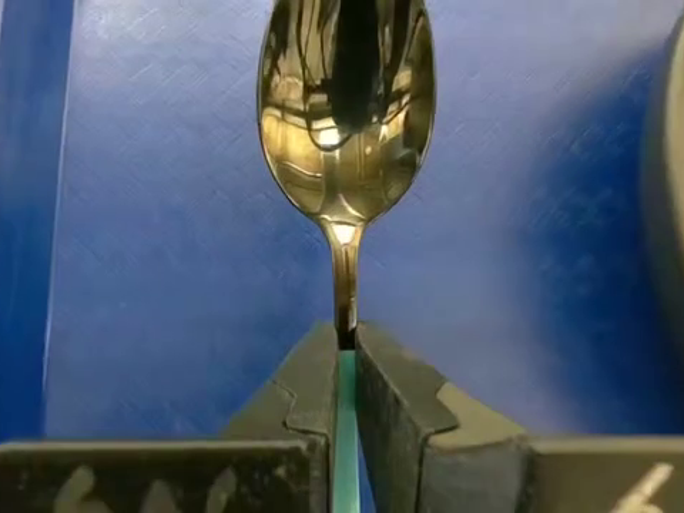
### What's the depth of the spot at pixel 24,351 in this frame in centimeters? Roughly is fine.
13 centimetres

### What's the depth of the spot at pixel 661,171 in this frame in centimeters? Roughly is fine.
13 centimetres

### What's the depth of the spot at pixel 298,138 in this frame in centimeters? Roughly is fine.
11 centimetres

### What's the depth of the spot at pixel 30,187 in this frame in centimeters? Roughly is fine.
14 centimetres

### What's the depth of the spot at pixel 244,91 in this frame in centimeters? Roughly is fine.
16 centimetres

### What's the depth of the spot at pixel 341,241 in this frame in centimeters? Roughly is fine.
11 centimetres

